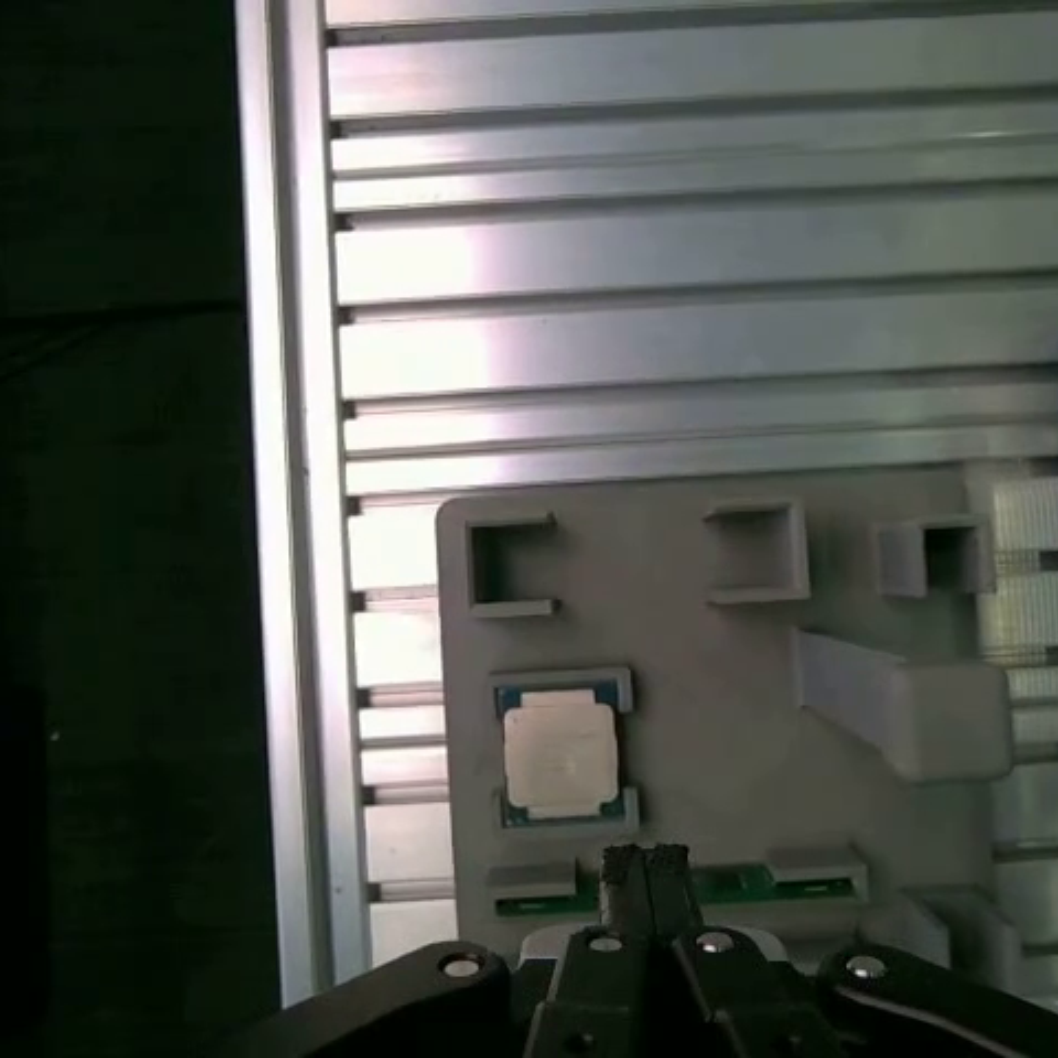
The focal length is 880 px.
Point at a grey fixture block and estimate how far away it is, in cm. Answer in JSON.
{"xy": [933, 717], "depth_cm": 21.4}
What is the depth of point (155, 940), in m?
1.165
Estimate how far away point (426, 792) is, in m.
0.358
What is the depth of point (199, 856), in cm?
116.5
